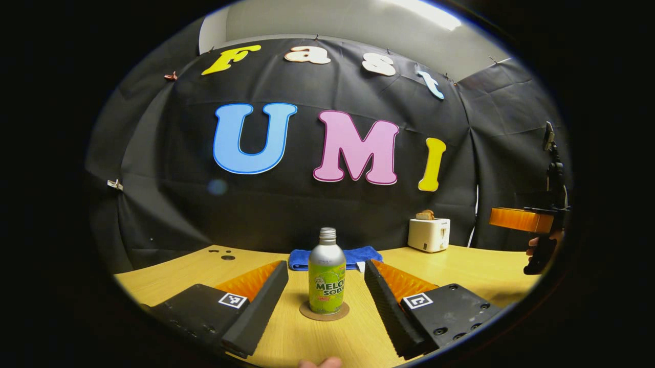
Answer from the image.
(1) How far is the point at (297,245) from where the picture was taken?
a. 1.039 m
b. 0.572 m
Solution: b
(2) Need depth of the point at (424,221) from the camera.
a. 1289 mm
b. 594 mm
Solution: b
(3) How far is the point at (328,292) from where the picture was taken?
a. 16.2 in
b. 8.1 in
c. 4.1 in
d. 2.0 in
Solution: b
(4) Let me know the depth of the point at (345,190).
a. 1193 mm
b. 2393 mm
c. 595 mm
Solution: c
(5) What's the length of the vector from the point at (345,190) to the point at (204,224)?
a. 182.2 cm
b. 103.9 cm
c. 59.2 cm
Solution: c
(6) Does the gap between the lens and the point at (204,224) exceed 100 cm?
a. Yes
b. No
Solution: b
